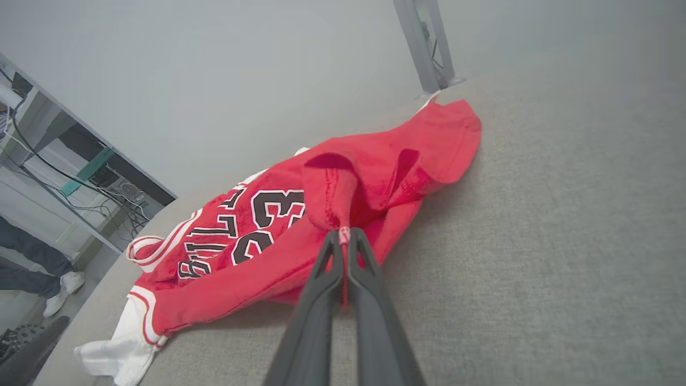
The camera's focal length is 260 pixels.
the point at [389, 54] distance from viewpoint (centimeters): 55
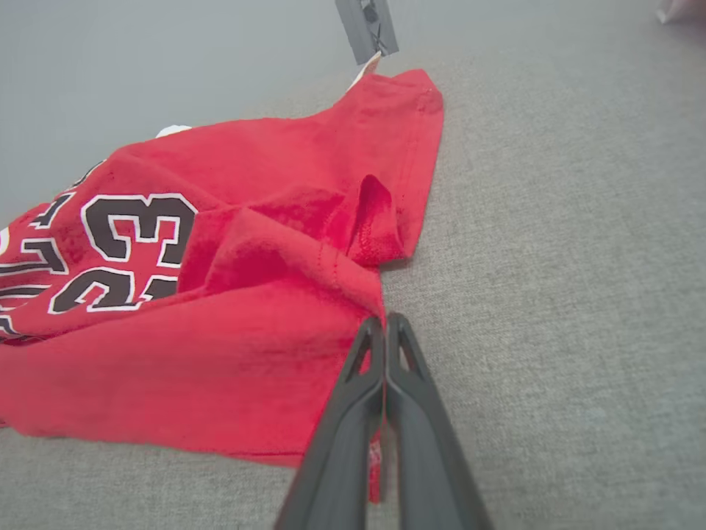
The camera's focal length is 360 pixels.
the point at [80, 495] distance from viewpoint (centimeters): 15
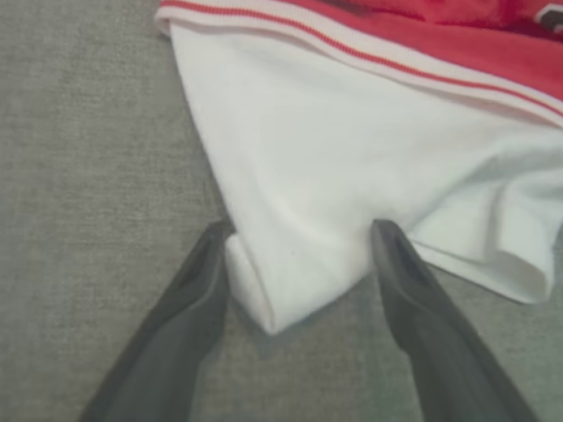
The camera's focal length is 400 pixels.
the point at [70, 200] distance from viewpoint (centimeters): 10
